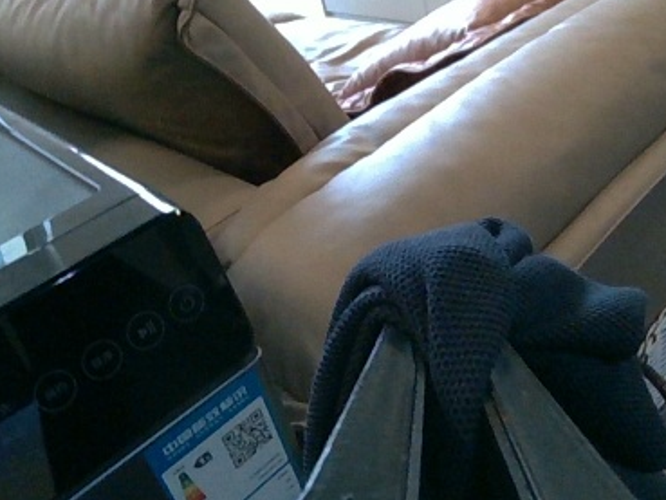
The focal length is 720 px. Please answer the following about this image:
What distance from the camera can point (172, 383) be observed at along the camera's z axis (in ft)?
1.172

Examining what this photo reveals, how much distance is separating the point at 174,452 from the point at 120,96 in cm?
50.4

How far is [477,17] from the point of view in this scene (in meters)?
0.993

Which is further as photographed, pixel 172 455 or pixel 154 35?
pixel 154 35

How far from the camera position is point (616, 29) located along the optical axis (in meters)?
0.718

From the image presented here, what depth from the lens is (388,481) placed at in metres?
0.067

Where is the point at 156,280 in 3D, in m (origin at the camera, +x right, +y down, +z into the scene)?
(-0.083, 0.014, 0.344)

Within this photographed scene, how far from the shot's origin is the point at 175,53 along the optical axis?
0.683 meters

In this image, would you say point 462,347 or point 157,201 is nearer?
point 462,347

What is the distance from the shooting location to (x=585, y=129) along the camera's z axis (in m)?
0.622

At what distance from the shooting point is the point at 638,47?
2.278ft

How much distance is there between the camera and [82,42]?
2.511 ft

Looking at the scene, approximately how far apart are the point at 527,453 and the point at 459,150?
542mm

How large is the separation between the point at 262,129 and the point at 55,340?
1.543ft

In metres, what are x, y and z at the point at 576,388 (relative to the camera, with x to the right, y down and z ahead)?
(0.034, 0.019, 0.102)

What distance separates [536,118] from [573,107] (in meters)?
0.040

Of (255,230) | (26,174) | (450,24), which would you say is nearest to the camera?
(26,174)

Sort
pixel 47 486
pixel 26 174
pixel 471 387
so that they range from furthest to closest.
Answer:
pixel 26 174
pixel 47 486
pixel 471 387

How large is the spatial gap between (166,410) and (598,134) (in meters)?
0.449

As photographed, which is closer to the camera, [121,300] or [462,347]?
[462,347]

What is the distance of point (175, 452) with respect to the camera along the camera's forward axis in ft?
1.211

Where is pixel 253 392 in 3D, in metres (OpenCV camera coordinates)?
(-0.042, 0.074, 0.387)

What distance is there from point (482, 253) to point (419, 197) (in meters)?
0.476
